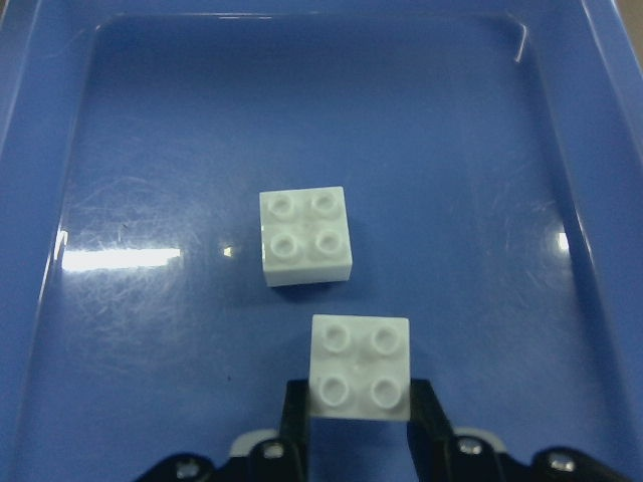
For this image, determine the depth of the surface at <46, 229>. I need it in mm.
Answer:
187 mm, roughly.
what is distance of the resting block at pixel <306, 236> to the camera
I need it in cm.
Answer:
That's 16.8 cm.
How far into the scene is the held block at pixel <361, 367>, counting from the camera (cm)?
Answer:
Approximately 14.6 cm.
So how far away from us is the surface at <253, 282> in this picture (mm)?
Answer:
Somewhere near 183 mm.
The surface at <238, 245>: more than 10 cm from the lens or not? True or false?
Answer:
true
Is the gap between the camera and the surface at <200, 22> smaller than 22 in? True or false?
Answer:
true
